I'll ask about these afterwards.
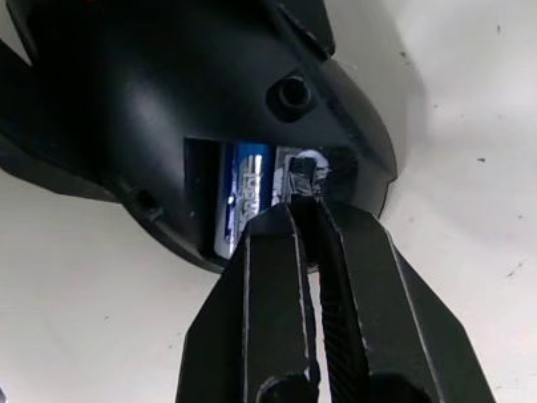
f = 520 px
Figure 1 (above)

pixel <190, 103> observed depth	0.108 metres.
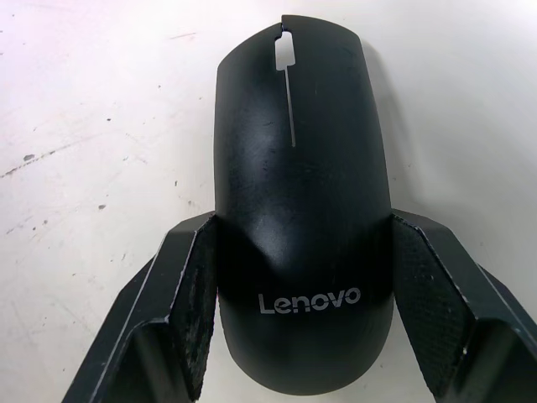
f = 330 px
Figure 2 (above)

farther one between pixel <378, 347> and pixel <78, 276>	Pixel <78, 276>.
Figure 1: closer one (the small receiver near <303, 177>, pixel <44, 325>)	The small receiver near <303, 177>.
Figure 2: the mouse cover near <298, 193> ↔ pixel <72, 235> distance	0.088 metres.
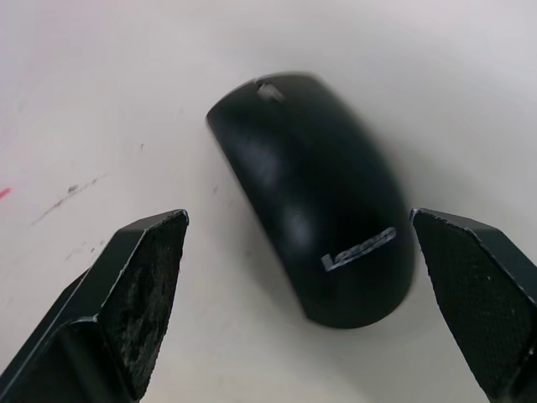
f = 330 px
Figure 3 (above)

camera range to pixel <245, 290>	0.122 metres.
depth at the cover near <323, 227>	0.108 metres.
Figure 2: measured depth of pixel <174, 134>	0.128 metres.
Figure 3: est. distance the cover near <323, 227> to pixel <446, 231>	0.037 metres.
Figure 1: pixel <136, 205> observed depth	0.122 metres.
